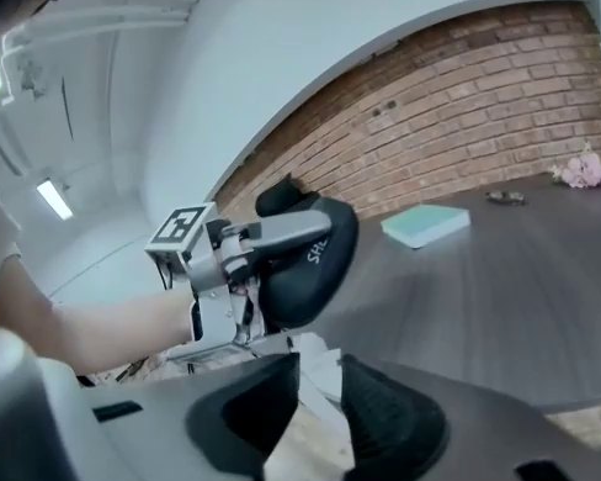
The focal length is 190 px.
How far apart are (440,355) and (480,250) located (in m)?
0.237

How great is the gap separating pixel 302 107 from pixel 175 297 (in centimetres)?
103.5

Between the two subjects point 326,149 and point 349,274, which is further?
point 326,149

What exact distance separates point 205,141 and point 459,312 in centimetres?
163.5

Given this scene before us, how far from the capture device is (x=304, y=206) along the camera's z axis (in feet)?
3.230

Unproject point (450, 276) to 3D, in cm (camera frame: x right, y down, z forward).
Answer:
(24.7, 5.6, 24.5)

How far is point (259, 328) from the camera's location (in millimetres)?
155

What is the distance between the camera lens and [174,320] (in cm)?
15.8

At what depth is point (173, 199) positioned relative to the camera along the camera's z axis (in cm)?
210.9

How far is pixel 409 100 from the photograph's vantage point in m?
0.584

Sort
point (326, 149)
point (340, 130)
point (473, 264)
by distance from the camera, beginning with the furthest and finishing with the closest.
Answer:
point (326, 149)
point (340, 130)
point (473, 264)

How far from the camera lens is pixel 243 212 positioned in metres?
1.540

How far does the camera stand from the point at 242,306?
0.482 ft

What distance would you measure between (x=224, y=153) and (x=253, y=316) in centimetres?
128.9

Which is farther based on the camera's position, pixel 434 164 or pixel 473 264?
pixel 434 164

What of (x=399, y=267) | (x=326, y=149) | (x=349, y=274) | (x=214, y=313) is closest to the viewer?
(x=214, y=313)

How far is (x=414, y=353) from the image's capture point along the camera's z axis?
169mm

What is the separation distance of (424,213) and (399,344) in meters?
0.436

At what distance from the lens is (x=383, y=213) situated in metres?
0.825

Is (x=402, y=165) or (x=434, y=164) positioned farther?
(x=402, y=165)

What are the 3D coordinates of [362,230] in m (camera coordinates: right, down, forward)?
(0.260, -0.047, 0.752)

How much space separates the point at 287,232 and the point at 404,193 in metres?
0.785

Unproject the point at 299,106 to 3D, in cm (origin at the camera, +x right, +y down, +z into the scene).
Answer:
(-1.8, -69.9, 87.8)
